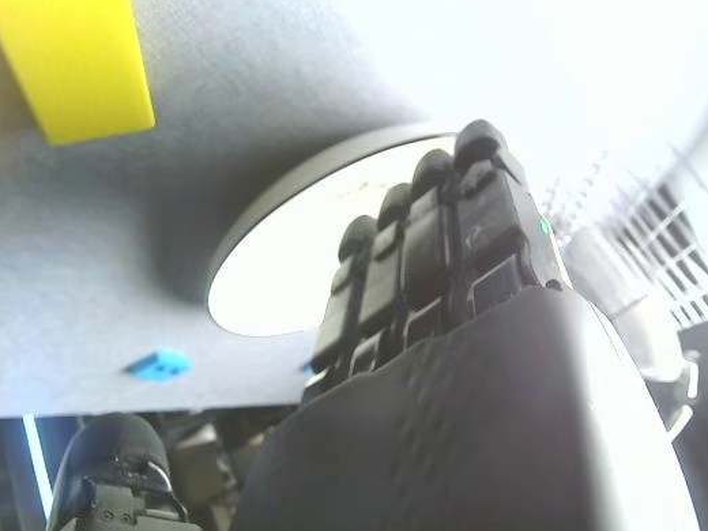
From the lens, the surface at x=6, y=238 is about 16.7 centimetres away.
The camera depth at the surface at x=3, y=460 is 47.1 centimetres.
The image puts the surface at x=134, y=226 at a depth of 19.3 centimetres.
The surface at x=326, y=72 is at a depth of 17.0 centimetres.
The camera sees the surface at x=499, y=18 at a depth of 19.0 centimetres.
